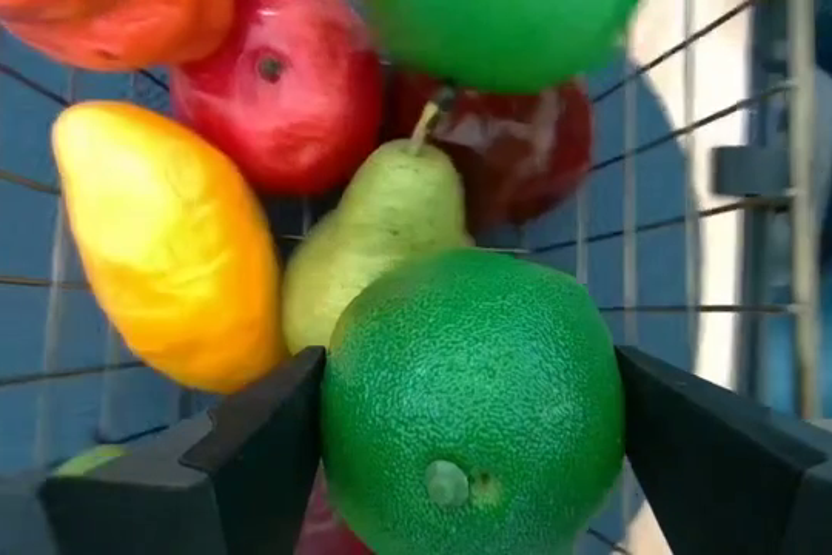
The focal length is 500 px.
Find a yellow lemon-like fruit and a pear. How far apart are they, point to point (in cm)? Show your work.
Yellow lemon-like fruit: pixel (171, 248), depth ≈ 15.0 cm
Pear: pixel (387, 218), depth ≈ 15.5 cm
Gap across the image ≈ 6.6 cm
Depth gap = 15.5 − 15.0 = 0.5 cm
Straight-line distance = √(gap across the image² + depth gap²) = √(6.6² + 0.5²) = 6.6 cm
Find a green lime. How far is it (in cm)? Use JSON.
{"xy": [470, 417], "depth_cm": 8.0}
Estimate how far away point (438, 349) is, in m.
0.084
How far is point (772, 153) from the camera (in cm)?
26.1
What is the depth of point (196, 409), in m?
0.222
